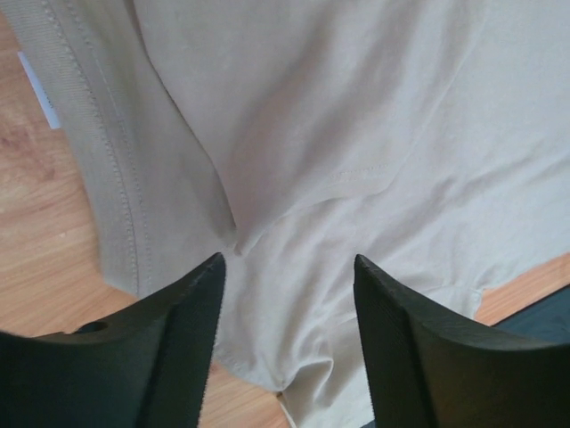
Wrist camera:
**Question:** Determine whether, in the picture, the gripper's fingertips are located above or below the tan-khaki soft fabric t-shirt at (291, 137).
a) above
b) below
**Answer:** b

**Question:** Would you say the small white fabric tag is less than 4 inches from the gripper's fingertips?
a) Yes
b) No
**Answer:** b

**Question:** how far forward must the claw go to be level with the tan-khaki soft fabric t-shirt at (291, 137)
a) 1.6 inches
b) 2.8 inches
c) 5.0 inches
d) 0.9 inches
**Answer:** b

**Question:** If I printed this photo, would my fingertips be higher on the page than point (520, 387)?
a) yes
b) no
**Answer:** a

